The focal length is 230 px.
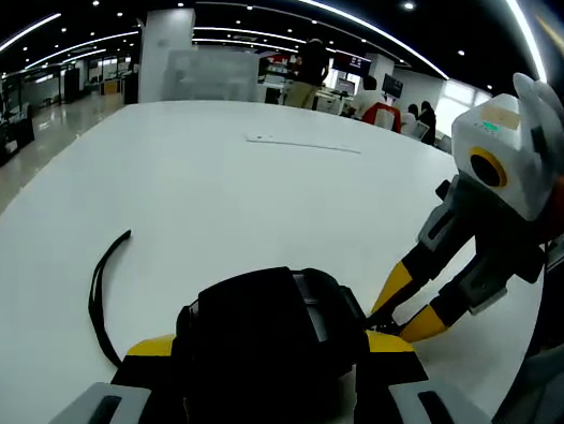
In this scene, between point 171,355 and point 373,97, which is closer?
point 171,355

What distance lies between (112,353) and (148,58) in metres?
6.424

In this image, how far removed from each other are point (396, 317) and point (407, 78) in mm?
7644

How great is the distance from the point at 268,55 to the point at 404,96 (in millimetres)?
4122

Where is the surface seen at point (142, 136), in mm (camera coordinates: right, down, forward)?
(-306, -170, 415)

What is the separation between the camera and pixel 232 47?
4998 millimetres

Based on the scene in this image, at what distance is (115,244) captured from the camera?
6.59 inches

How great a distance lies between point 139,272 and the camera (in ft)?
0.523

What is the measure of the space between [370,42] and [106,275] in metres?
6.905

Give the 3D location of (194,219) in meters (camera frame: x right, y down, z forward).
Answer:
(-0.092, 0.007, 0.228)

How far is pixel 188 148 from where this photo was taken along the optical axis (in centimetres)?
38.4

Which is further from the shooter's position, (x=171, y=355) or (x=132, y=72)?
(x=132, y=72)

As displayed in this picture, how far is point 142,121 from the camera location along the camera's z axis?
0.520 meters

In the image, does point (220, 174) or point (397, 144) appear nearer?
point (220, 174)

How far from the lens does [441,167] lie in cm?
75.0

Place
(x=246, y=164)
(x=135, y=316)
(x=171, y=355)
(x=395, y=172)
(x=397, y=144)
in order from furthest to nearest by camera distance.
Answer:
(x=397, y=144), (x=395, y=172), (x=246, y=164), (x=135, y=316), (x=171, y=355)

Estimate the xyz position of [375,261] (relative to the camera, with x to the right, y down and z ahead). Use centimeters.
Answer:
(10.0, 5.2, 22.5)

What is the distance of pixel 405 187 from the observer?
43.3 cm

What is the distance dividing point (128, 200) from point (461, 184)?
340mm

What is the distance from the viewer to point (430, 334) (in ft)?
0.374

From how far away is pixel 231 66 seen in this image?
3.106 ft

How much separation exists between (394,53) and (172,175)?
23.083 ft

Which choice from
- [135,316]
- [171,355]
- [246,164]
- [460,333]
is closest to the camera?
[171,355]
